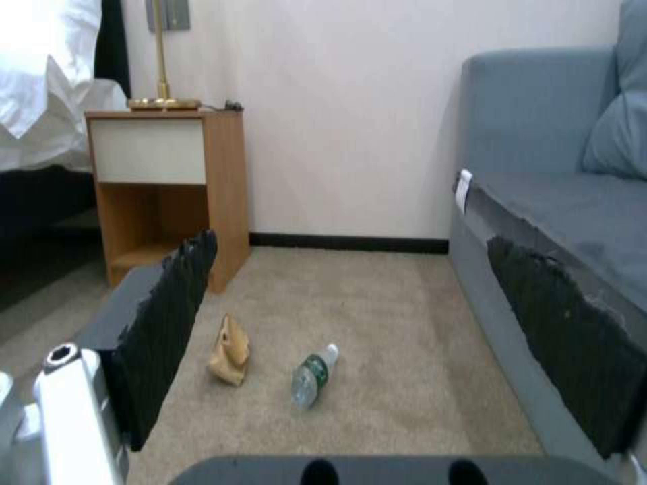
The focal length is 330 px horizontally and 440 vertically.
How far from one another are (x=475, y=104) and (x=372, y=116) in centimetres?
37.4

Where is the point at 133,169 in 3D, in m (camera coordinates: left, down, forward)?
(0.596, -0.175, 1.020)

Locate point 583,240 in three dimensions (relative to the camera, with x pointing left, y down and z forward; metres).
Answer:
(-0.376, -0.003, 0.468)

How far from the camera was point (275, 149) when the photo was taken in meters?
1.362

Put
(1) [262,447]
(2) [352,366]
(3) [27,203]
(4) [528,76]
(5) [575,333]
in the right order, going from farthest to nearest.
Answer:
(4) [528,76] > (3) [27,203] > (2) [352,366] > (1) [262,447] > (5) [575,333]

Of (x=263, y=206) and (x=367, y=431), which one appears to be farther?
(x=263, y=206)

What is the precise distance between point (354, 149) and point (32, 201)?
1.060 m

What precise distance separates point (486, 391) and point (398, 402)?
0.655 ft

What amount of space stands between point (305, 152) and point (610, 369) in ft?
4.328

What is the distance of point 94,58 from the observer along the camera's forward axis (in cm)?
125.0

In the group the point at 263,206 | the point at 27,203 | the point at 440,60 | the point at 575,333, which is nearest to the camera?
the point at 575,333

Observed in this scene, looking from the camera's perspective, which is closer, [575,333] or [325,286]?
[575,333]

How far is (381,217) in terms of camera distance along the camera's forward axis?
1.357m

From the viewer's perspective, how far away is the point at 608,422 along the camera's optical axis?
7.5cm

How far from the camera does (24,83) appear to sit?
2.642 feet

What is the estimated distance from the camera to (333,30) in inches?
49.52

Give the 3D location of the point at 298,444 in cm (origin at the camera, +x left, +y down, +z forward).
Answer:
(4.7, 27.9, 60.2)

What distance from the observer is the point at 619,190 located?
73.8cm

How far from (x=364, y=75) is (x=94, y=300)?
111.8cm

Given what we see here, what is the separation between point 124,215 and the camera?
1.161 metres

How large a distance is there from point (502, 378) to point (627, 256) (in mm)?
401

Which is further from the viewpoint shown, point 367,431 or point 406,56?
point 406,56

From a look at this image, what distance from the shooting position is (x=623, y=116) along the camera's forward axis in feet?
3.040
